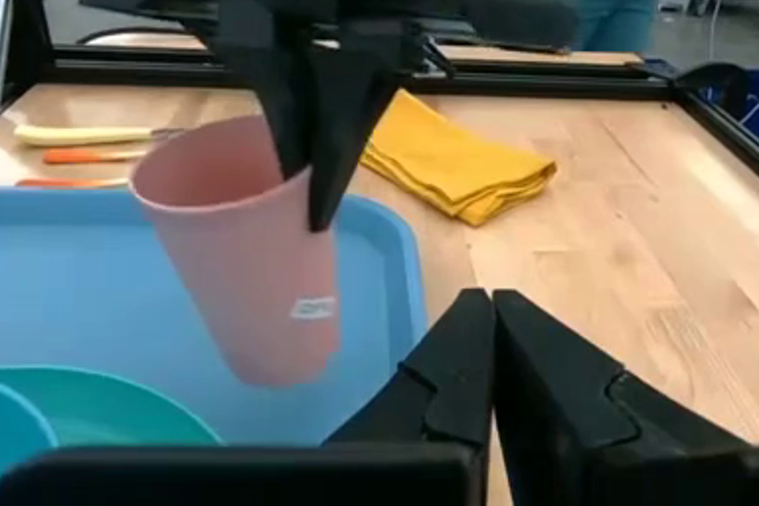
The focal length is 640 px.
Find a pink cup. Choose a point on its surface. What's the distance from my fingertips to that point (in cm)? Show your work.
Where the fingertips would meet: pixel (485, 314), depth ≈ 10.9 cm
Pink cup: pixel (255, 267), depth ≈ 24.4 cm
Forward = object depth - fingertip depth = 24.4 - 10.9 = 13.5 cm
Right of the fingertips ≈ -7.4 cm
Down from the fingertips ≈ 0.5 cm
Total distance = √(forward² + right² + down²) = √(13.5² + (-7.4)² + 0.5²) = 15.4 cm
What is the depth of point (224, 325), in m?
0.265
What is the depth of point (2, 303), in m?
0.371
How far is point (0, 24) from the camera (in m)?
0.587
